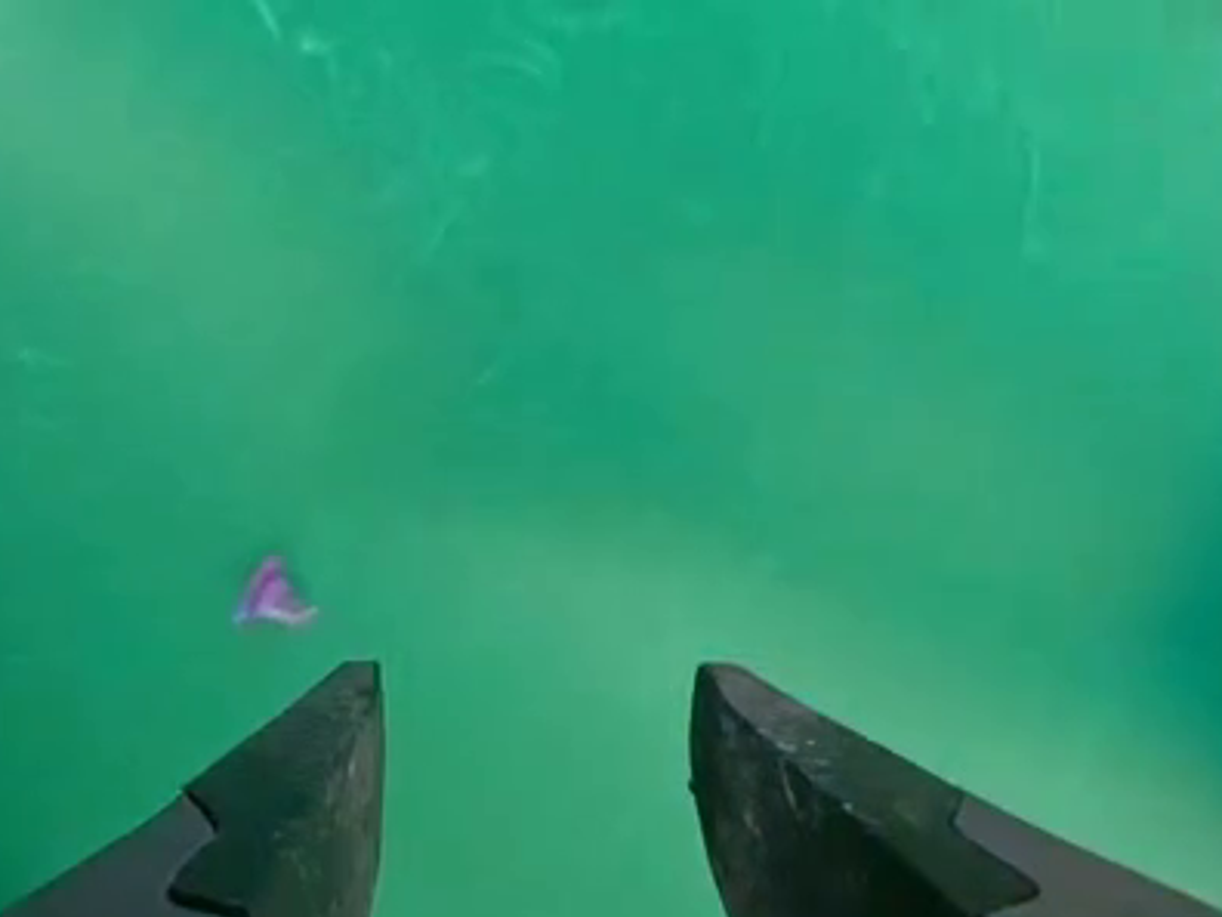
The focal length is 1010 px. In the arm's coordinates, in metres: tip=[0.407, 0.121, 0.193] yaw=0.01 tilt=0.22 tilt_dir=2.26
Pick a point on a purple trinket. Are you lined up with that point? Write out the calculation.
Purple trinket: pixel (270, 594)
Spot straight below the gripper: (596, 492)
Error right in the picture: about -0.098 m
Error up in the picture: about -0.032 m
Picture right, in the arm's axes = (cos(yaw), sin(yaw)) = (cos(0.01), sin(0.01)) = (1.000, 0.010)
Picture up, in the arm's axes = (-sin(yaw), cos(yaw)) = (-0.010, 1.000)
Move = error right * picture right + error up * picture up = -0.098 * (1.000, 0.010) + (-0.032) * (-0.010, 1.000) = (-0.098, -0.033) m
Target = tip + move = (0.407, 0.121) + (-0.098, -0.033) = (0.309, 0.088) m
Distance to move = sqrt((-0.098)^2 + (-0.033)^2) = 0.103 m
Lined up (within 0.02 m)? 0.103 >= 0.02, so no
